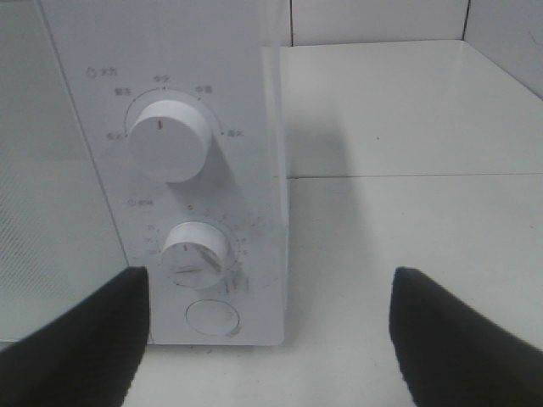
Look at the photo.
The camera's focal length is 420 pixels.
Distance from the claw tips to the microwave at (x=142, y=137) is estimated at 4.3 inches.
